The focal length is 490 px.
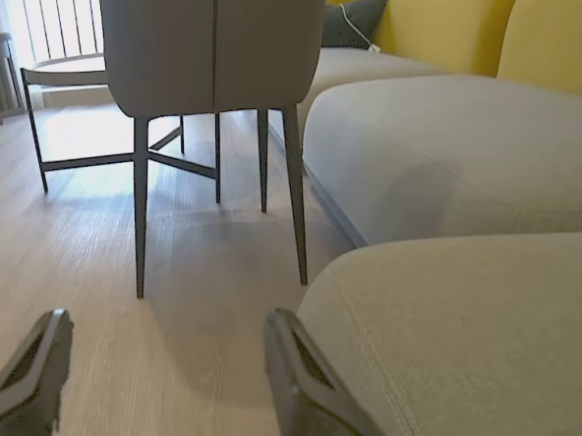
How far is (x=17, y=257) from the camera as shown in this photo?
50.18 inches

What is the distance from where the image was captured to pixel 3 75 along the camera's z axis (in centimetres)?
326.8

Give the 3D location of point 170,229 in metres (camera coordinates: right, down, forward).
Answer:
(-0.365, 0.034, 1.462)

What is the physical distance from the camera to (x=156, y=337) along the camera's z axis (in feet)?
3.144

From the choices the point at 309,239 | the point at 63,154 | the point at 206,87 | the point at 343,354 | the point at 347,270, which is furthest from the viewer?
the point at 63,154

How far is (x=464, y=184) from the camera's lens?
828 millimetres

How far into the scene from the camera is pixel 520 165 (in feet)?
2.712

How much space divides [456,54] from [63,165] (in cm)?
154.3

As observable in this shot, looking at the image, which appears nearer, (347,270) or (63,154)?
(347,270)

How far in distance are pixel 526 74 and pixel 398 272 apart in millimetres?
1481

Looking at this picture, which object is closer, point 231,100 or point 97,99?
point 231,100

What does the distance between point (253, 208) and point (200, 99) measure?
676 millimetres

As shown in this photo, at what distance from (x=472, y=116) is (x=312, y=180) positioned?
0.683 m

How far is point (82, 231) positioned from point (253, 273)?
61.8 centimetres

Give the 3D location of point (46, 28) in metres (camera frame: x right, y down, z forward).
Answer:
(-1.910, -1.527, 3.595)

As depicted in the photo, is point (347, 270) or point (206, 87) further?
point (206, 87)

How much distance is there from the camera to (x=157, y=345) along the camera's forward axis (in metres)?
0.934

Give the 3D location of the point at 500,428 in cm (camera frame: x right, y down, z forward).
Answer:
(12.3, 12.7, 32.2)

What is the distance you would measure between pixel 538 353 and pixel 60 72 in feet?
4.889

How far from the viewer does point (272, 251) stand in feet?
4.366

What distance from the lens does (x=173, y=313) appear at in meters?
1.043

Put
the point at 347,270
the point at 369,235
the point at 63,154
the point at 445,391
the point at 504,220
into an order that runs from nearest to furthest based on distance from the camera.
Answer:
the point at 445,391, the point at 347,270, the point at 504,220, the point at 369,235, the point at 63,154

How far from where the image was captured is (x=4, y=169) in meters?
2.109
